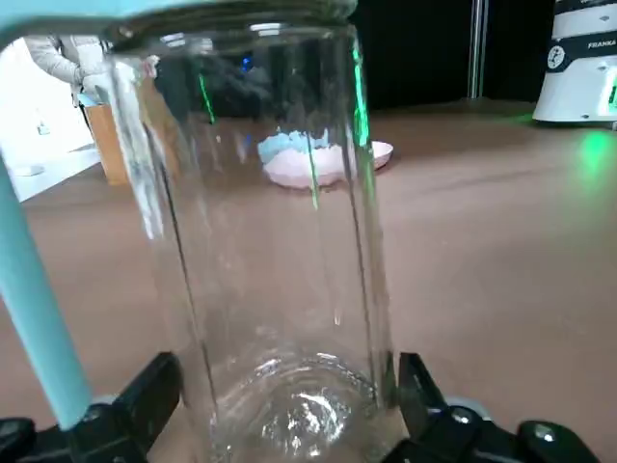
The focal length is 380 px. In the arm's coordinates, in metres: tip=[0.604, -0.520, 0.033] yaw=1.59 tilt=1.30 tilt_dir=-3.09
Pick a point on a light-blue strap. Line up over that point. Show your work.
Light-blue strap: pixel (26, 293)
Spot straight below the gripper: (290, 358)
Error right in the picture ≈ -0.050 m
Error up in the picture ≈ -0.049 m (measured parallel to the ground, though from here the point appears above the landing spot)
Picture right, in the arm's axes = (cos(yaw), sin(yaw)) = (cos(1.59), sin(1.59)) = (-0.019, 1.000)
Picture up, in the arm's axes = (-sin(yaw), cos(yaw)) = (-1.000, -0.019)
Move = error right * picture right + error up * picture up = -0.050 * (-0.019, 1.000) + (-0.049) * (-1.000, -0.019) = (0.050, -0.049) m
Goal = tip + move = (0.604, -0.520) + (0.050, -0.049) = (0.654, -0.569) m
Length of the move = sqrt(0.050^2 + (-0.049)^2) = 0.070 m
Lined up already (within 0.02 m)? 0.070 >= 0.02, so no
